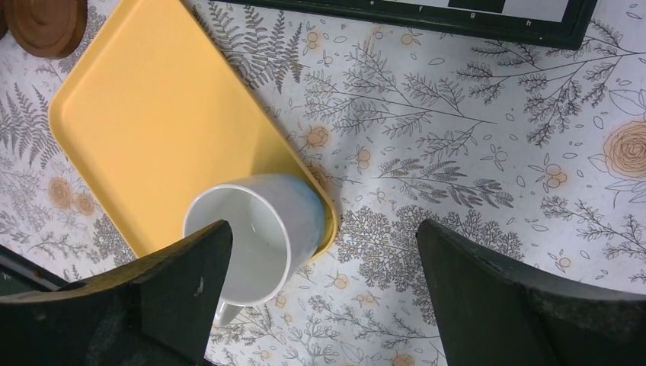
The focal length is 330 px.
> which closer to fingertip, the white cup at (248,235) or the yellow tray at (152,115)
the white cup
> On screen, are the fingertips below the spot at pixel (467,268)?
no
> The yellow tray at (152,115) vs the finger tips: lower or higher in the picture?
higher
